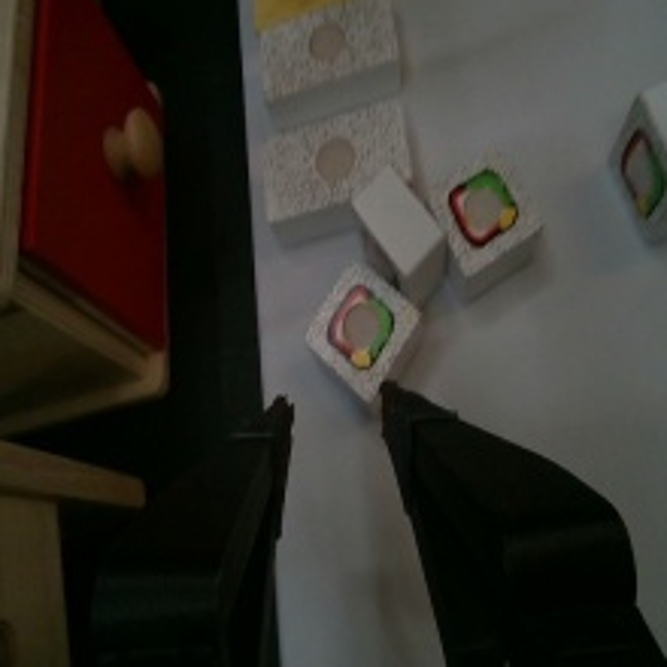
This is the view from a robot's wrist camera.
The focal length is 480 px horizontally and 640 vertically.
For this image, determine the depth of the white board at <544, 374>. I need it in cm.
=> 20.7 centimetres
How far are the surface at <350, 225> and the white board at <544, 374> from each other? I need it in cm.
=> 10.5 centimetres
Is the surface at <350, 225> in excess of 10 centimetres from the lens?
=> yep
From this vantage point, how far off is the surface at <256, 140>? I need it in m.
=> 0.266 metres
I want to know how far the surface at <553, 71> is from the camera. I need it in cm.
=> 24.5 centimetres
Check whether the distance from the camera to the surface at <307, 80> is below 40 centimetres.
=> yep
